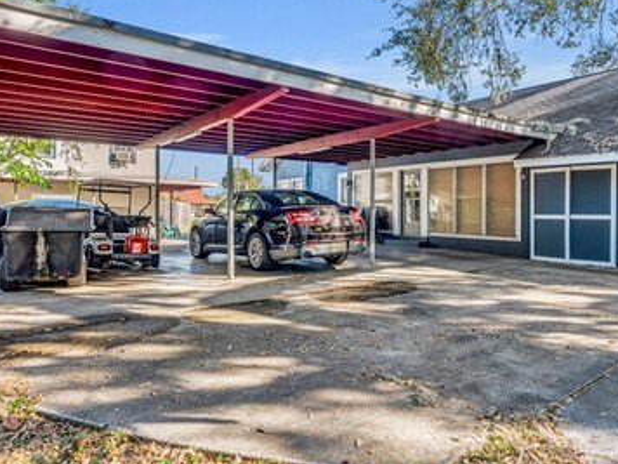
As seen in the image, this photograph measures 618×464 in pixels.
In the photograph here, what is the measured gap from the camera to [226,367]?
4089mm

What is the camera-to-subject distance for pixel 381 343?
4.72 metres

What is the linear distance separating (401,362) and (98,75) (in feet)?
18.2

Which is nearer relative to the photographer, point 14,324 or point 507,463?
point 507,463

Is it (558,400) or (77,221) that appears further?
(77,221)

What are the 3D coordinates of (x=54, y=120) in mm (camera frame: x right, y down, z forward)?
(-4957, -2210, 10261)

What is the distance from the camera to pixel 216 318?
5719 millimetres

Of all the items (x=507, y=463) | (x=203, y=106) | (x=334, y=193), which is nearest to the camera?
(x=507, y=463)

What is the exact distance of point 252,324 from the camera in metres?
5.46

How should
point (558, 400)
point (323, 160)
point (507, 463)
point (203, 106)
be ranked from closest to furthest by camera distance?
point (507, 463), point (558, 400), point (203, 106), point (323, 160)

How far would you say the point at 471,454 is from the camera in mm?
2663

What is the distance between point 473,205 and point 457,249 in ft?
4.12

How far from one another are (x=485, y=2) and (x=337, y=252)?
523 cm

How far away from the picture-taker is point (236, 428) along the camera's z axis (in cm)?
304

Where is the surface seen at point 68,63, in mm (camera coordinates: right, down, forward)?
(-2957, -2105, 6427)

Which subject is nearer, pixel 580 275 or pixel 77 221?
pixel 77 221

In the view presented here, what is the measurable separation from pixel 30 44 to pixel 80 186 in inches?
203

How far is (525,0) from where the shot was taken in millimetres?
8896

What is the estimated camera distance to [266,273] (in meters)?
9.33

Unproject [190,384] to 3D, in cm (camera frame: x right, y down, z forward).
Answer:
(-83, 109, 375)

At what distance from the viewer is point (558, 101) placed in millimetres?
13104

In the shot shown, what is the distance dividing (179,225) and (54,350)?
75.1 ft

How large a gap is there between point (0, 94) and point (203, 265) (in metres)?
4.63
